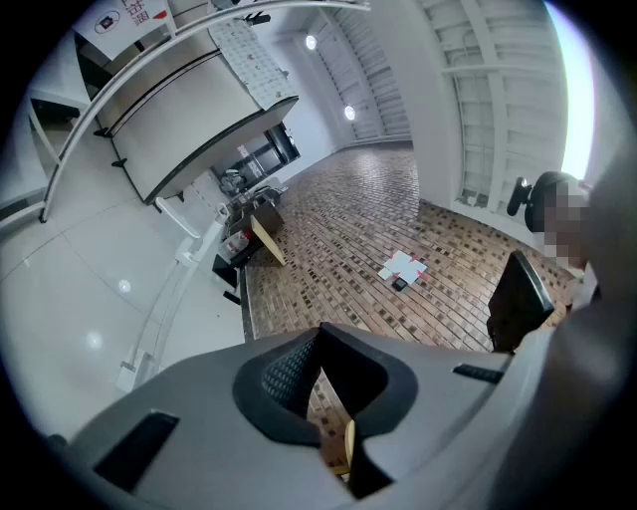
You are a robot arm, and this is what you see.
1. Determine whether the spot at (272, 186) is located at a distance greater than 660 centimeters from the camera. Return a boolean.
False
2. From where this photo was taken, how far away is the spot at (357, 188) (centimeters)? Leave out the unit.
248.9
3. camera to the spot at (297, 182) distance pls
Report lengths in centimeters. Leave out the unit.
465.1
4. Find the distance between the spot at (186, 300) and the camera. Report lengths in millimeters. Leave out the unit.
924
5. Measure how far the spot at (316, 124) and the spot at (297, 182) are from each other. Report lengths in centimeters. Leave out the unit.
315.2
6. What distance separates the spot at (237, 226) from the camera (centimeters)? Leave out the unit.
230.1
